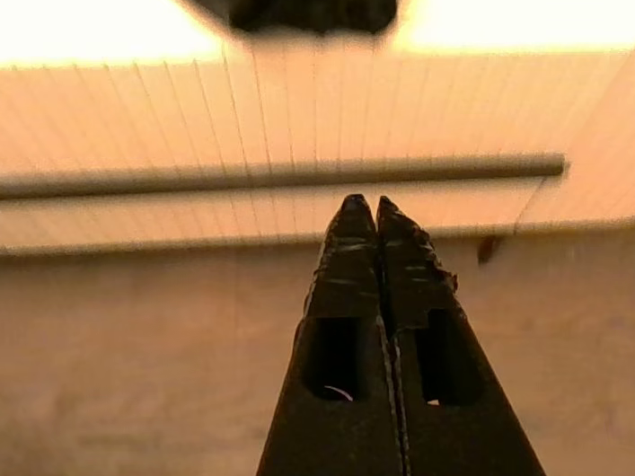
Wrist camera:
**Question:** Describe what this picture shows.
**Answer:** A dark two-fingered gripper points toward a pale surface with thin lines and a long horizontal bar, with a blurry brownish surface below and a dark object at the top edge.

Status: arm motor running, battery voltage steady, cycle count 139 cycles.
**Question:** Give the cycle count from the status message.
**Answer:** The cycle count is 139 cycles.

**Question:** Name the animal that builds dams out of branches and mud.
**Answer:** The beaver builds dams out of branches and mud.

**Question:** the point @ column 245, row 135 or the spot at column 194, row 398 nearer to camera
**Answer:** Going with the point @ column 245, row 135.

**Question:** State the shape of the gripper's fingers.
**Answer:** The fingers are long and taper to narrow tips.

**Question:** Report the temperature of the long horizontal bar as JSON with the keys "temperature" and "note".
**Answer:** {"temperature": null, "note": "The temperature can't be told from a photo."}

